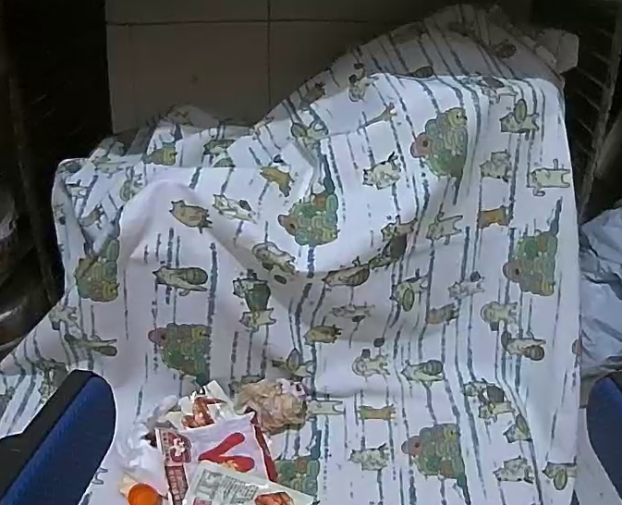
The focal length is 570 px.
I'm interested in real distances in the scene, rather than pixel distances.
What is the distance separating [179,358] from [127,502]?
167 mm

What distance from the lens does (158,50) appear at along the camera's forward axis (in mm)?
917

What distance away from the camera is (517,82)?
589mm

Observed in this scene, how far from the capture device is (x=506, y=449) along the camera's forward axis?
568 mm

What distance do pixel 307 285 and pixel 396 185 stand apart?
5.33 inches

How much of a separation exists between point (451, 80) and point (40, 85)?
56.1cm

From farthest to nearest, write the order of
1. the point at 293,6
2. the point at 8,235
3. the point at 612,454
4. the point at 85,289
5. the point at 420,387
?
the point at 293,6 → the point at 8,235 → the point at 420,387 → the point at 85,289 → the point at 612,454

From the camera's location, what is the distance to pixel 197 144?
2.320 feet

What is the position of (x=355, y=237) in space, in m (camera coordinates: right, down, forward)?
(0.043, -0.015, 0.550)

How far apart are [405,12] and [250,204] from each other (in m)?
0.502

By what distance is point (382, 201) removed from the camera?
0.566m

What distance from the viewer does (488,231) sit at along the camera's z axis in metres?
0.625

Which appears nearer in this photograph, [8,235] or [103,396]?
[103,396]

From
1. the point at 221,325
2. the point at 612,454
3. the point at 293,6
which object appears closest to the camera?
the point at 612,454

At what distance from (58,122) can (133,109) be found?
0.689 feet

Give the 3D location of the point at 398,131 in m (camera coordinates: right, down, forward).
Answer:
(0.091, -0.125, 0.577)

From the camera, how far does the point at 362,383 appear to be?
0.639 metres

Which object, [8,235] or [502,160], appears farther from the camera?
[8,235]

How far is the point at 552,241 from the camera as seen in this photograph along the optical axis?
0.609m

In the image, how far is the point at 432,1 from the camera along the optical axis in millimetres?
836

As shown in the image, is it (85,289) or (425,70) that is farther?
(425,70)

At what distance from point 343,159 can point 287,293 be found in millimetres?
150

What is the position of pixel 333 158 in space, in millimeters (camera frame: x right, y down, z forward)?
(23, -98, 590)
